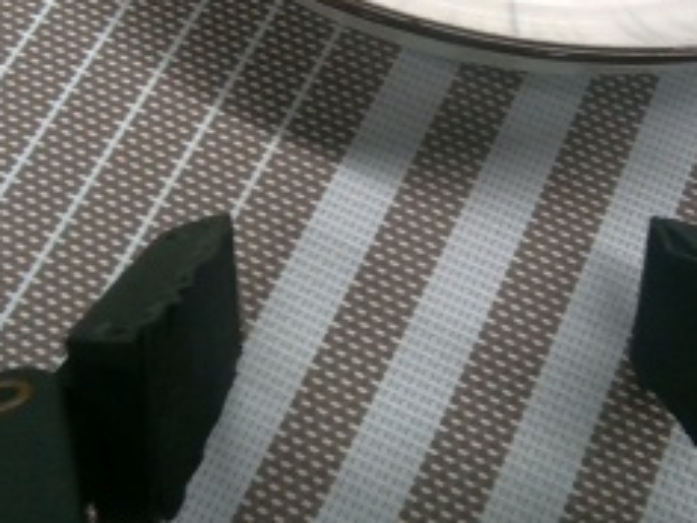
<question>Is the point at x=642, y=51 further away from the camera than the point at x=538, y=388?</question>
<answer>no</answer>
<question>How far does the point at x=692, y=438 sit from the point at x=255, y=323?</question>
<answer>They're about 6.5 cm apart.</answer>
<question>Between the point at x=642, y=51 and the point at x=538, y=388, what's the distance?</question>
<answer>About 5.4 cm apart.</answer>
